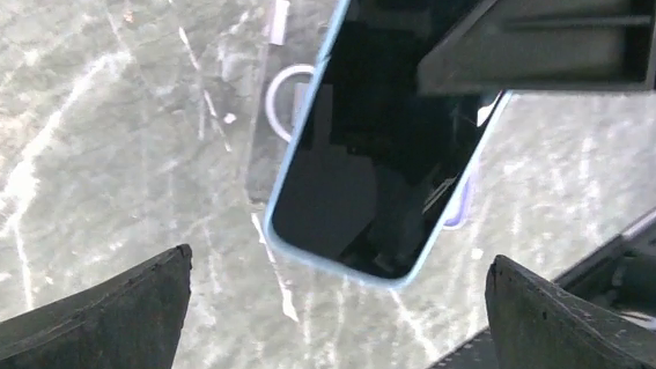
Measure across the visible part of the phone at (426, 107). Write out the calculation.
Real span ≈ 7.5 cm
Edges: (315, 70), (490, 129)
Span in the image = sqrt((490 - 315)^2 + (129 - 70)^2) = 185 px
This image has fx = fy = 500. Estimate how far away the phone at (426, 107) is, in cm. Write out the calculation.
Distance = focal length * real span / span in the image = 500 * 7.5 / 185 = 20.3 cm
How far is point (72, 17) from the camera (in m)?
0.276
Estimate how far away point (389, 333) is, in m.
0.408
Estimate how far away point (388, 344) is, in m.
0.409
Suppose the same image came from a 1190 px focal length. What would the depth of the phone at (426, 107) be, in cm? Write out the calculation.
Distance = focal length * real span / span in the image = 1190 * 7.5 / 185 = 48.2 cm
